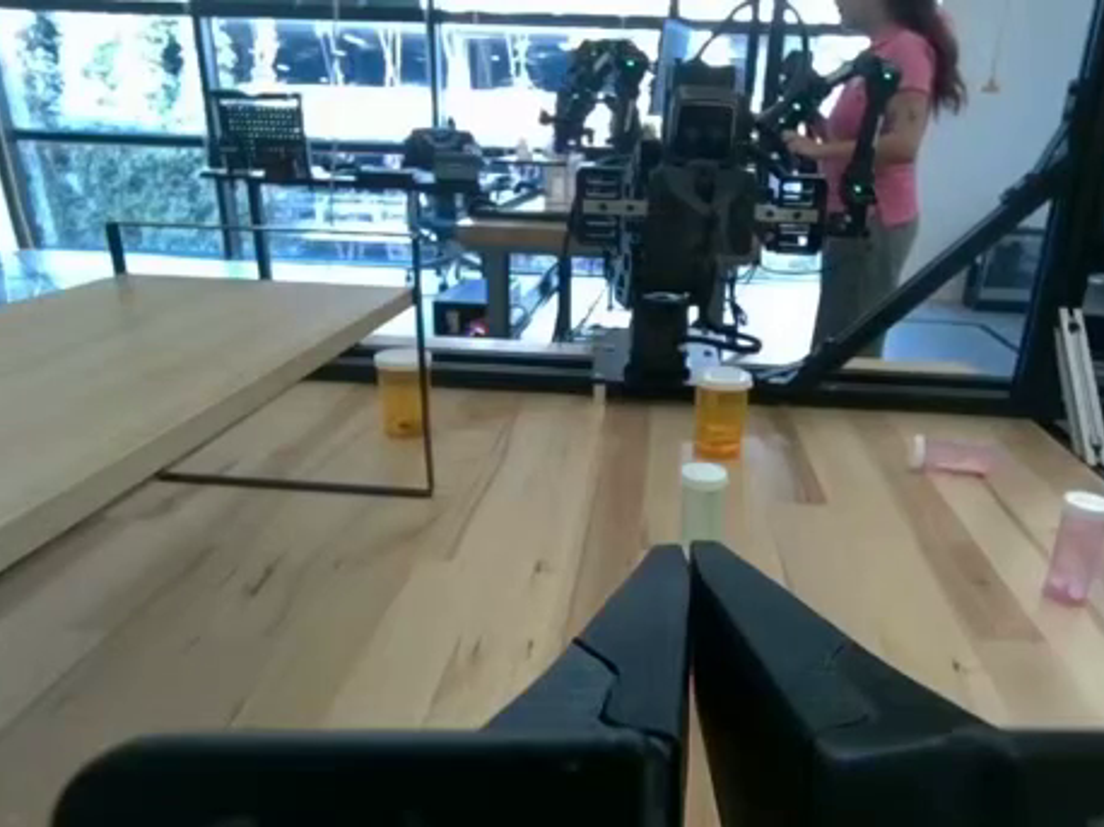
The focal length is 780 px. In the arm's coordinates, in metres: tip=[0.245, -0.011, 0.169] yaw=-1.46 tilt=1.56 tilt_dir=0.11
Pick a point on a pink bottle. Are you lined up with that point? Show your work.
Pink bottle: pixel (1090, 514)
Spot straight below the gripper: below the image
Error right in the image ≈ 0.261 m
Error up in the image ≈ 0.293 m
Image right, in the arm's axes = (cos(yaw), sin(yaw)) = (cos(-1.46), sin(-1.46)) = (0.111, -0.994)
Image up, in the arm's axes = (-sin(yaw), cos(yaw)) = (0.994, 0.111)
Move = error right · image right + error up · image up = 0.261 · (0.111, -0.994) + 0.293 · (0.994, 0.111) = (0.320, -0.227) m
Goal = tip + move = (0.245, -0.011) + (0.320, -0.227) = (0.565, -0.238) m
Distance to move = √(0.320² + (-0.227)²) = 0.392 m
Lined up (within 0.02 m)? 0.392 ≥ 0.02, so no
